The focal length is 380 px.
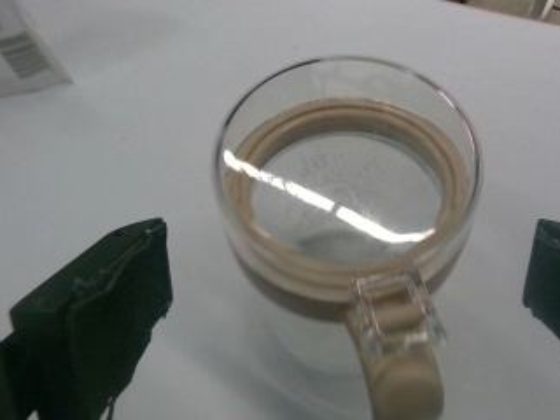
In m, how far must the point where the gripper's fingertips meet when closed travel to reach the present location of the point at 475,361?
0.108

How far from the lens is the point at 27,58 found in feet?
1.018

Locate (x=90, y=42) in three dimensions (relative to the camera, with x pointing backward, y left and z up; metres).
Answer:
(-0.368, 0.175, 0.156)

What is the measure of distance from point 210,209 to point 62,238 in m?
0.090

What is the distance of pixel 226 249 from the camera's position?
219mm

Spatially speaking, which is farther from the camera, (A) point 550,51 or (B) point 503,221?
(A) point 550,51

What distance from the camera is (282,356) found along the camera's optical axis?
7.08 inches

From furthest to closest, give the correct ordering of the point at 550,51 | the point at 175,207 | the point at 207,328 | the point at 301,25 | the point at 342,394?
1. the point at 301,25
2. the point at 550,51
3. the point at 175,207
4. the point at 207,328
5. the point at 342,394

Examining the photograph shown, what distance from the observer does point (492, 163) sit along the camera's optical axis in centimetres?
22.8

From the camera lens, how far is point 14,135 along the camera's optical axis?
11.82 inches

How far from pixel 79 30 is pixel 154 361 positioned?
0.341 meters

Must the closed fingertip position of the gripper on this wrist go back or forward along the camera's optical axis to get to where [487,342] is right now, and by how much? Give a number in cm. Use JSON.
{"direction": "forward", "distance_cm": 5.7}

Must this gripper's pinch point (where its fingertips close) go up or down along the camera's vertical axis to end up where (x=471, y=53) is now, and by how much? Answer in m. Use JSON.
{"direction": "up", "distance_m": 0.133}

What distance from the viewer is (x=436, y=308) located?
0.181 meters

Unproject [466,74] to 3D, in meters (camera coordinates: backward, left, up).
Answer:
(-0.280, -0.143, 0.104)

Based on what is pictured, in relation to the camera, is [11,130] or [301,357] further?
[11,130]

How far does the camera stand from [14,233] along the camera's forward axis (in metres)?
0.245

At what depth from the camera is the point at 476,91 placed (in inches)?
10.53

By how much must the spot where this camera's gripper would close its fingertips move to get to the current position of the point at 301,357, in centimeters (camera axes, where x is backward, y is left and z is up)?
(-6.7, 0.8, -6.3)

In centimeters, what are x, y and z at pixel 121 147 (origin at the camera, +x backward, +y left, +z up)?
(-27.9, 11.1, 4.4)

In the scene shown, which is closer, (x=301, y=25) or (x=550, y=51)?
(x=550, y=51)

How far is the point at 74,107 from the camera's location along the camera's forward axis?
313 millimetres

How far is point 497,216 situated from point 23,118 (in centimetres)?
34.8

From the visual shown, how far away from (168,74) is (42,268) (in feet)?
0.591

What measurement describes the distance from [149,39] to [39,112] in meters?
0.116

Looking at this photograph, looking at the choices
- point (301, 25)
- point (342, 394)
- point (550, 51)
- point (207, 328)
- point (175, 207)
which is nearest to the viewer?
point (342, 394)

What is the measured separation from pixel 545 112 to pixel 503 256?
12.6cm
